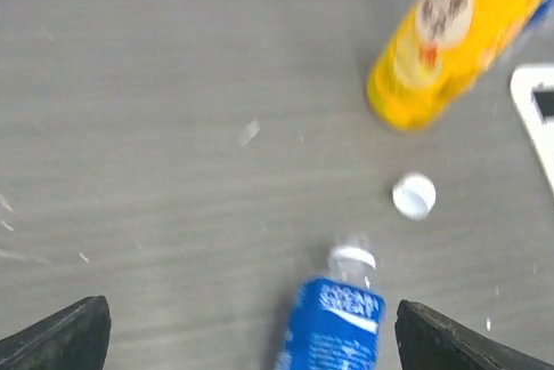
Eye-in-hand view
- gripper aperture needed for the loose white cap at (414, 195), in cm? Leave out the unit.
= 3.6
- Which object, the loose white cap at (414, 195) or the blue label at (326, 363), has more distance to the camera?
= loose white cap
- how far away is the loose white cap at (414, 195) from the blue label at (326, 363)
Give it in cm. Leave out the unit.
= 17.7
